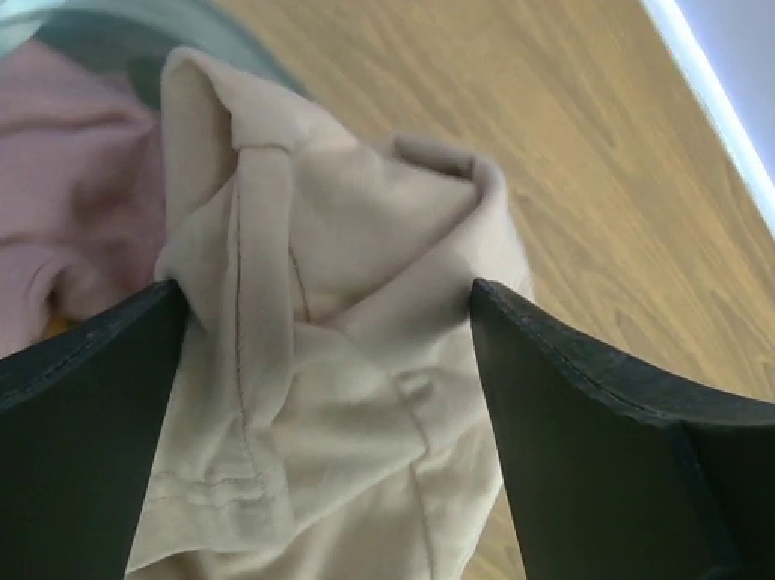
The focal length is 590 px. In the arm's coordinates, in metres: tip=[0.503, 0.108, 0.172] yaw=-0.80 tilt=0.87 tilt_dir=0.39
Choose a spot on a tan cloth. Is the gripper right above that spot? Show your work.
Tan cloth: at (327, 452)
Where the gripper would land: (327, 291)
Error right in the image ≈ -0.002 m
Error up in the image ≈ -0.040 m
Image right, in the arm's axes = (cos(yaw), sin(yaw)) = (cos(-0.80), sin(-0.80)) = (0.697, -0.717)
Image up, in the arm's axes = (-sin(yaw), cos(yaw)) = (0.717, 0.697)
Move = error right × image right + error up × image up = -0.002 × (0.697, -0.717) + (-0.040) × (0.717, 0.697) = (-0.030, -0.026) m
New position = tip + move = (0.503, 0.108) + (-0.030, -0.026) = (0.473, 0.082) m
Distance to move = √((-0.030)² + (-0.026)²) = 0.040 m
Lined up (within 0.02 m)? 0.040 ≥ 0.02, so no
